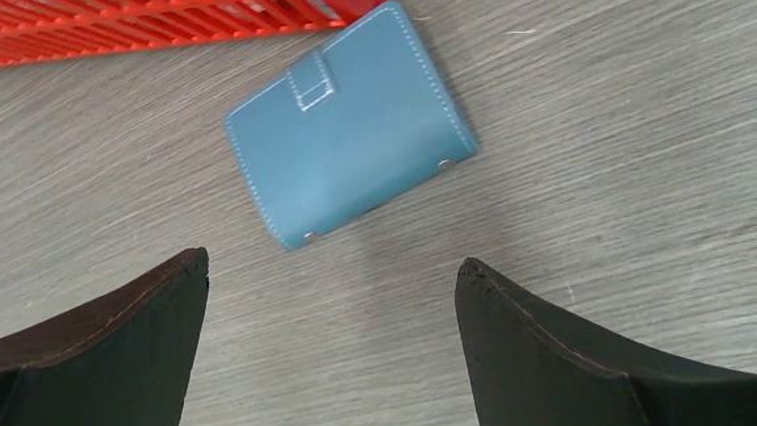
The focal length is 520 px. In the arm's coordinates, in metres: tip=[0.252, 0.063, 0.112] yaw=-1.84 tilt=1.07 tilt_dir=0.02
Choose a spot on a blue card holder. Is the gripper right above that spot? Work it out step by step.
Blue card holder: pixel (358, 121)
Spot straight below the gripper: (429, 270)
Error right in the image ≈ -0.023 m
Error up in the image ≈ 0.065 m
Image right, in the arm's axes = (cos(yaw), sin(yaw)) = (cos(-1.84), sin(-1.84)) = (-0.266, -0.964)
Image up, in the arm's axes = (-sin(yaw), cos(yaw)) = (0.964, -0.266)
Move = error right × image right + error up × image up = -0.023 × (-0.266, -0.964) + 0.065 × (0.964, -0.266) = (0.069, 0.005) m
New position = tip + move = (0.252, 0.063) + (0.069, 0.005) = (0.321, 0.068) m
Length of the move = √(0.069² + 0.005²) = 0.069 m
Lined up (within 0.02 m)? 0.069 ≥ 0.02, so no
